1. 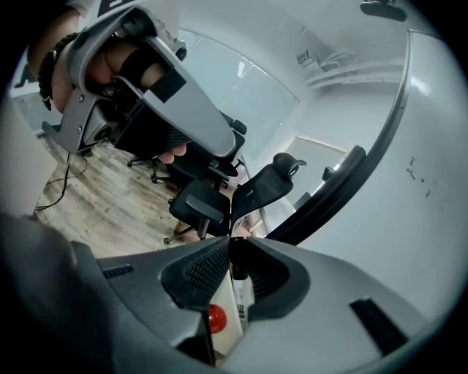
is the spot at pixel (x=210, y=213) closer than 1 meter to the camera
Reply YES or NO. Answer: YES
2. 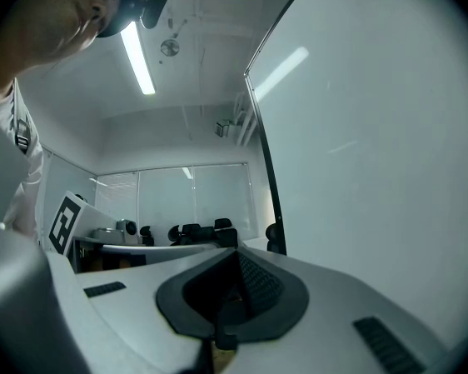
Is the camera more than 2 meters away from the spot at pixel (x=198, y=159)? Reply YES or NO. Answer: YES
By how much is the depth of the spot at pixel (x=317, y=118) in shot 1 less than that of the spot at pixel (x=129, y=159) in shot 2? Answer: 0.70 meters
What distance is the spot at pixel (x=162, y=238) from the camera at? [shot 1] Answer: 0.88 meters
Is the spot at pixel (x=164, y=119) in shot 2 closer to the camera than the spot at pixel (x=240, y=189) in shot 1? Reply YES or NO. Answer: NO
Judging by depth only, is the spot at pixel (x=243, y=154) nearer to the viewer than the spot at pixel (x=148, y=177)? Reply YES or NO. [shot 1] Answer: NO
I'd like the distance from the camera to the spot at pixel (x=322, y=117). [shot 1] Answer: 1.47 meters
